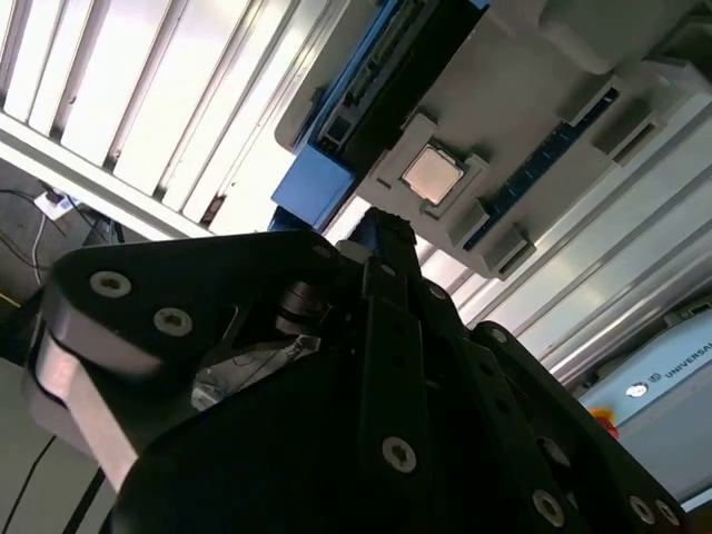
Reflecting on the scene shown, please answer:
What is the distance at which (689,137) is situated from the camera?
0.305 m

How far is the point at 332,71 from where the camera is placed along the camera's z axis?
28.2 centimetres

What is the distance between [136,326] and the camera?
0.234 ft

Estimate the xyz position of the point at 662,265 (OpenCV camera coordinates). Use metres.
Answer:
(0.254, 0.000, 0.360)

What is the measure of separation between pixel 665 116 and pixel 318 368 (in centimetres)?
32.2

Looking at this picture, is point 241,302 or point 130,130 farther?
point 130,130

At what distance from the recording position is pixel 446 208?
319 millimetres

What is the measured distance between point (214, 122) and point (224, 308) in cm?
25.9

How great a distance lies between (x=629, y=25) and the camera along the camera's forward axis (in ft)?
0.468

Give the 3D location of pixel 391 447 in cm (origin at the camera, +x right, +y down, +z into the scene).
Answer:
(0.5, 2.7, 6.5)

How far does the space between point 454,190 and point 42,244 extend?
1424 millimetres

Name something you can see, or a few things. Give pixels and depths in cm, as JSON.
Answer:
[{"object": "disk", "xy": [367, 88], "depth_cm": 14.8}]

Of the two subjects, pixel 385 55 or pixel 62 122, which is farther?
pixel 62 122

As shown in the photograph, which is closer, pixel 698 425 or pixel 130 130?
pixel 130 130

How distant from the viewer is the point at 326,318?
11.2cm

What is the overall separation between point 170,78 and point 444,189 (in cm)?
20.1

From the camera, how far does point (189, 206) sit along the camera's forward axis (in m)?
0.343

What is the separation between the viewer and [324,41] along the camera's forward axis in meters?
0.281
